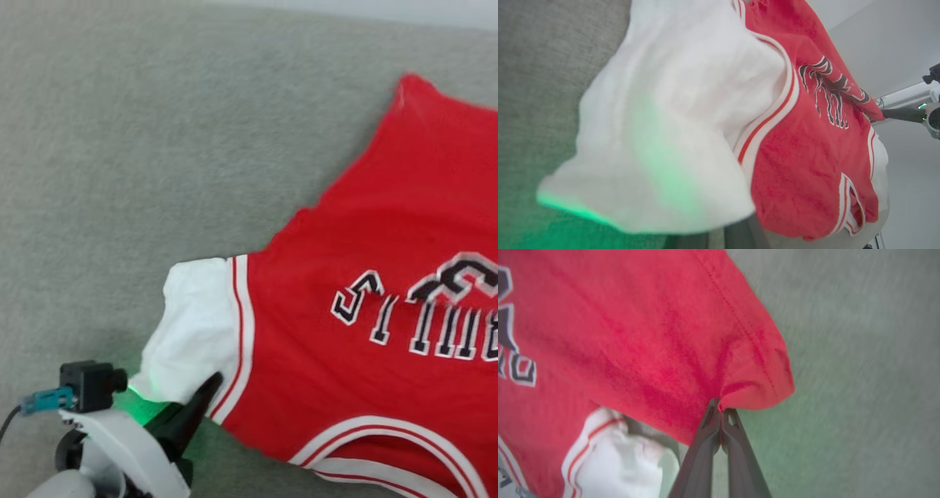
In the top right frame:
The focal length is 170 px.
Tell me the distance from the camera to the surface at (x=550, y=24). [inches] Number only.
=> 2.5
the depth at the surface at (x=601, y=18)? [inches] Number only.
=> 2.9
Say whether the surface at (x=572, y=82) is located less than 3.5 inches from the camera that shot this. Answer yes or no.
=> Yes
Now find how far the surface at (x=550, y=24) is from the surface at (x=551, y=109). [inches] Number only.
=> 1.3
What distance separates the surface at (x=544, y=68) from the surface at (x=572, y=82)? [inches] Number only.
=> 0.4
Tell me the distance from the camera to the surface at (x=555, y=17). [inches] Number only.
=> 2.5
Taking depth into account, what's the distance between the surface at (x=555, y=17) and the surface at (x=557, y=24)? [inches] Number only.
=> 0.1
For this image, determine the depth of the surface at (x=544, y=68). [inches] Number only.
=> 2.4
